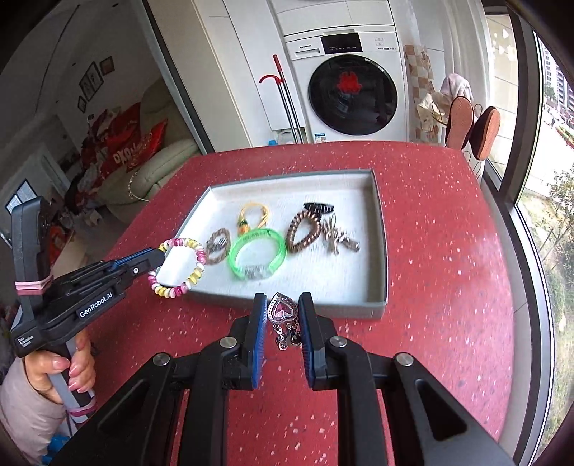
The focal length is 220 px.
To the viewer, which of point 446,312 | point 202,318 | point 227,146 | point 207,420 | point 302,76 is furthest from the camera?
point 227,146

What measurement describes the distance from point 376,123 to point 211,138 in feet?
3.174

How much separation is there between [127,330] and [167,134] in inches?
61.64

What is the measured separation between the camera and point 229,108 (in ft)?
3.184

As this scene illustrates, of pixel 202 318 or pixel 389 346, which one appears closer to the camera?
pixel 389 346

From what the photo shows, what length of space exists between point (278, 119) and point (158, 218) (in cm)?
112.1

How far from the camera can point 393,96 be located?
85.9 centimetres

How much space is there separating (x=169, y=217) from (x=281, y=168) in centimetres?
26.3

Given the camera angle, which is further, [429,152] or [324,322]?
[429,152]

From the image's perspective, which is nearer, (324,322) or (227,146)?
(324,322)

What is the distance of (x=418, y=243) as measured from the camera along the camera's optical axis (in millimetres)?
234

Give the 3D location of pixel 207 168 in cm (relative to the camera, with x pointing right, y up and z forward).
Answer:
(-20.1, 20.8, 55.2)

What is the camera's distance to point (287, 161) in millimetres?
445

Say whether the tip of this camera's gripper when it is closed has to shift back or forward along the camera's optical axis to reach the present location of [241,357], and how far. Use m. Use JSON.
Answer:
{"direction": "back", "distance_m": 0.058}

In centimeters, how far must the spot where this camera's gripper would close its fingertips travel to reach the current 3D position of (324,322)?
4.3

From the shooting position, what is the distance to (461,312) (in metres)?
0.163

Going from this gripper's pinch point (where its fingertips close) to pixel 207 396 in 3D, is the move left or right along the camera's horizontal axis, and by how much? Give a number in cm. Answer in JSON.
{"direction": "left", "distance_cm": 2.1}

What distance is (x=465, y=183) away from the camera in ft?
0.876

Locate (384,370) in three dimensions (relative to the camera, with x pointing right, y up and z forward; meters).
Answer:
(0.036, -0.044, 0.062)

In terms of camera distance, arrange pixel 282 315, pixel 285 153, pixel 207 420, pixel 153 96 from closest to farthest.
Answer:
pixel 207 420
pixel 282 315
pixel 285 153
pixel 153 96

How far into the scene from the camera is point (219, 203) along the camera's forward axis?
0.404m

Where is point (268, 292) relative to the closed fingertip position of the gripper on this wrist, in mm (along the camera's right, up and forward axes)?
(-16, -18, 119)

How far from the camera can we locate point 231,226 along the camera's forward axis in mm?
347

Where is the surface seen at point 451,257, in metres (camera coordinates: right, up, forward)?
(0.204, -0.015, 0.206)

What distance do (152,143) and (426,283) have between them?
5.622 feet

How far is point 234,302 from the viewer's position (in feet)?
0.757

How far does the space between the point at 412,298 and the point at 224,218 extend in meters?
0.308
